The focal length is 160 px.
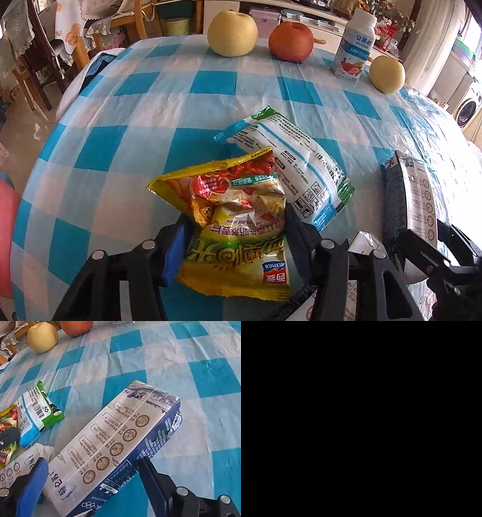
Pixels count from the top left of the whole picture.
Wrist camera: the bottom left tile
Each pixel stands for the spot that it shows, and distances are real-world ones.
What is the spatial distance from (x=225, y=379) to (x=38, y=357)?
0.399 m

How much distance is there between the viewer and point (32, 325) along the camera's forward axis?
3.453ft

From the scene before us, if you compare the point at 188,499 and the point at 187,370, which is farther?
the point at 187,370

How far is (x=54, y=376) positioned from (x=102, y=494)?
223 millimetres

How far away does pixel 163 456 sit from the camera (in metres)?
0.133

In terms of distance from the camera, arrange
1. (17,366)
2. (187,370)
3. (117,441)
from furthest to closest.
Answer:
1. (17,366)
2. (187,370)
3. (117,441)

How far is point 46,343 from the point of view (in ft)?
1.046

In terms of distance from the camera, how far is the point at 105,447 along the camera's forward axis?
122 millimetres

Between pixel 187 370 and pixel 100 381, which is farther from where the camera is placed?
pixel 100 381

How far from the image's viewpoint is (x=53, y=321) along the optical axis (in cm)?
133.1

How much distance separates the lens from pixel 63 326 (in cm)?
29.7

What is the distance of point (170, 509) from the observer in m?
0.067

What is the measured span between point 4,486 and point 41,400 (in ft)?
0.421

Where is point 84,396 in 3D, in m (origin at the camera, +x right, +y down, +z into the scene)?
(-0.047, -0.030, 0.205)

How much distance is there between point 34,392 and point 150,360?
18.0 centimetres

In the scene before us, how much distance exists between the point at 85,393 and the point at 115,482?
0.130 meters

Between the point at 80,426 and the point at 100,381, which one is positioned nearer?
the point at 80,426

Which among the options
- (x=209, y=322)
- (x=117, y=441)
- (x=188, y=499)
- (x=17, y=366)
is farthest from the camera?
(x=17, y=366)

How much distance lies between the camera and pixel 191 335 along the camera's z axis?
0.202 metres

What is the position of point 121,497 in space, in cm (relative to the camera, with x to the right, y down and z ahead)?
(0.3, 6.6, 12.5)

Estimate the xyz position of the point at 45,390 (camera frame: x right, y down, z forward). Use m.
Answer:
(-0.126, -0.050, 0.249)

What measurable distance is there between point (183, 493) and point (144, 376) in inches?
5.74

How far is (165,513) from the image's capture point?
0.219ft
